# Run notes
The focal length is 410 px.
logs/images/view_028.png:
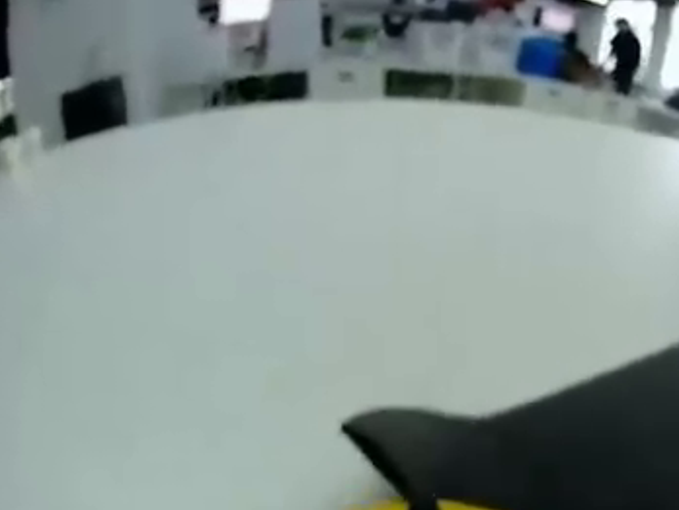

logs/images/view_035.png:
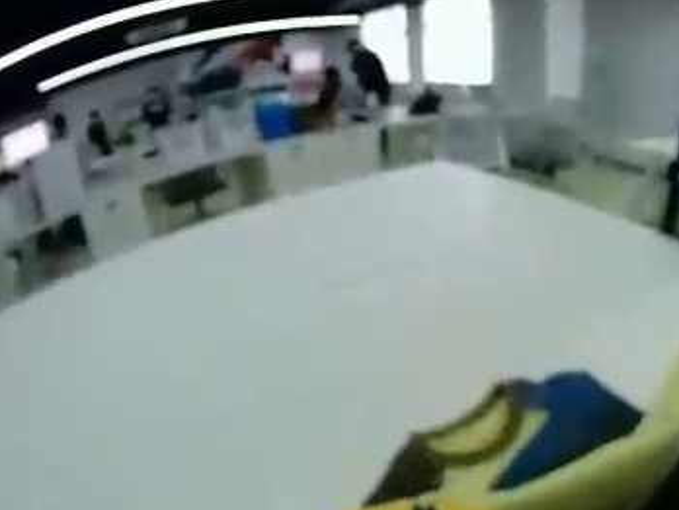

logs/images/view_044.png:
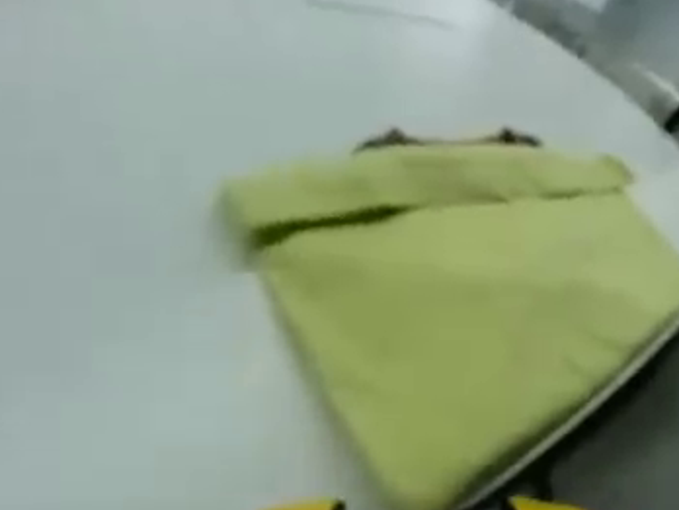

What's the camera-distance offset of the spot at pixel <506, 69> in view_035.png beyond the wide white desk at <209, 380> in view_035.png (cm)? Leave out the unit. 353.7
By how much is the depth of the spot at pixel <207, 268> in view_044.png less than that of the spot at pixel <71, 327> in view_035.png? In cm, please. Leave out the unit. 56.7
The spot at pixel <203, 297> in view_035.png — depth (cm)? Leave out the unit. 75.6
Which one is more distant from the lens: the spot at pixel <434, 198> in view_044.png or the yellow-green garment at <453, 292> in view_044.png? spot at pixel <434, 198> in view_044.png
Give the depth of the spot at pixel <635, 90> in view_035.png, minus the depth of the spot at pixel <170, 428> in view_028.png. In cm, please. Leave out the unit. 334.2
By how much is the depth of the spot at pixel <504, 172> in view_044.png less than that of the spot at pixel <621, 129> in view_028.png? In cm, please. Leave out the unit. 58.0
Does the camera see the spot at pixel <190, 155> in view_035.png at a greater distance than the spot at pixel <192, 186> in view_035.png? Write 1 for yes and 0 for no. 0
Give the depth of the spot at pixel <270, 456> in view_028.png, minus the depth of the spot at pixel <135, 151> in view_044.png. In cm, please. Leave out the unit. -6.2
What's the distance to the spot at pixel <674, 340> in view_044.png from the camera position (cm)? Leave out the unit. 22.8
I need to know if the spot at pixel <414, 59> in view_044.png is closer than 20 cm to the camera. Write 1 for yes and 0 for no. 0
